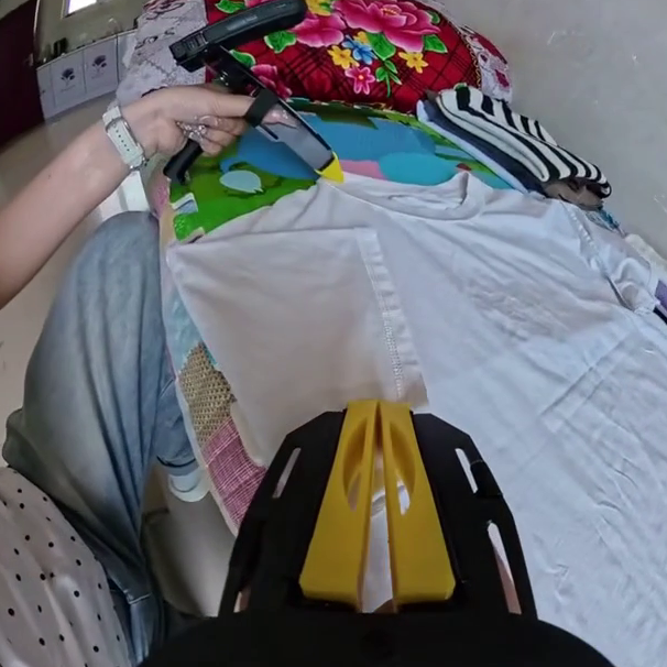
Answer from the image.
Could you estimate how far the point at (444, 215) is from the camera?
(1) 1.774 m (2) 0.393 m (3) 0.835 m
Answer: (2) 0.393 m
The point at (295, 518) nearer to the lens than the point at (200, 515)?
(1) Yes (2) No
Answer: (1) Yes
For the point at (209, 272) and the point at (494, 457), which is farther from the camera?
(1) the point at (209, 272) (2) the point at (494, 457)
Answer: (1) the point at (209, 272)
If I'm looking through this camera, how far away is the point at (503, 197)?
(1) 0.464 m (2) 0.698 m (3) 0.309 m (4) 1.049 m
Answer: (1) 0.464 m
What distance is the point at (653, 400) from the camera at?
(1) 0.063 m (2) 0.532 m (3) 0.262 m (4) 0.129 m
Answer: (3) 0.262 m
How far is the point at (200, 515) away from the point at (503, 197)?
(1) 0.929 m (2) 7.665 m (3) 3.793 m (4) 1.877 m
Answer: (1) 0.929 m
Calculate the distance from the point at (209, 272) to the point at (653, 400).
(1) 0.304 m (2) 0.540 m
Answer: (2) 0.540 m
